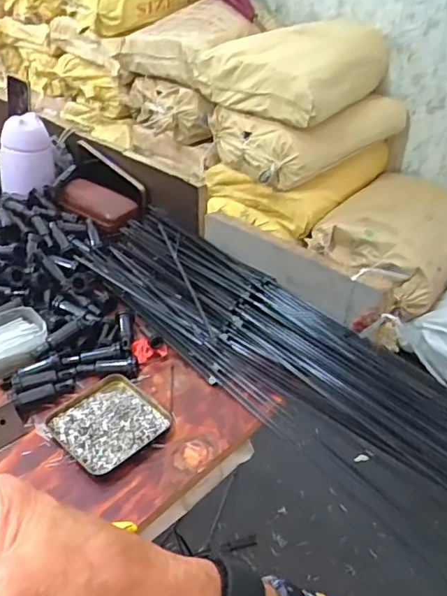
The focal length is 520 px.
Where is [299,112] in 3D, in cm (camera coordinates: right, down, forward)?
(20.6, -49.7, 142.1)

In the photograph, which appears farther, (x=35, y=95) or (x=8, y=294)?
(x=35, y=95)

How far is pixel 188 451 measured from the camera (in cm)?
49.7

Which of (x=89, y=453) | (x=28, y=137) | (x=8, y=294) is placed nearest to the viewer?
(x=89, y=453)

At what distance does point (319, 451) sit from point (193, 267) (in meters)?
0.726

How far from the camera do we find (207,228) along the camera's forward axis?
0.707 meters

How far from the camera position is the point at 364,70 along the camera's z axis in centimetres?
153.3

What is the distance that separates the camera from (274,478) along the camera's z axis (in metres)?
1.261

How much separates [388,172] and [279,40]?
21.01 inches

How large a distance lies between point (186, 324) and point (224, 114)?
45.22 inches

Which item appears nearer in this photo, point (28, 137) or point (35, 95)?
point (28, 137)

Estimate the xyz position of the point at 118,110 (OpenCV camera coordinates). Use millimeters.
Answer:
(-383, -680, 1914)

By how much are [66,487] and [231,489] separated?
0.863 m

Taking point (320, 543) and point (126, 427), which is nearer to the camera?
point (126, 427)

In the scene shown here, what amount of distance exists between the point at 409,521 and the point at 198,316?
2.823 ft

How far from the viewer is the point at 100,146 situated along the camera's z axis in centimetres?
80.8

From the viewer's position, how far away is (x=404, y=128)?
162.1 centimetres

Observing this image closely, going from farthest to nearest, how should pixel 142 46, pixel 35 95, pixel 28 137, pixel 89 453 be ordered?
pixel 35 95 → pixel 142 46 → pixel 28 137 → pixel 89 453

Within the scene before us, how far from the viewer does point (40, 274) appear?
63.9cm

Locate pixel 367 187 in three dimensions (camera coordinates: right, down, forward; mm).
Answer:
(483, -369, 1763)

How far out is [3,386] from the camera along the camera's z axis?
0.544m

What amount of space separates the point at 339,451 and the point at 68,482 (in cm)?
85.1

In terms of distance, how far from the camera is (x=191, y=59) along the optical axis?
5.180 feet
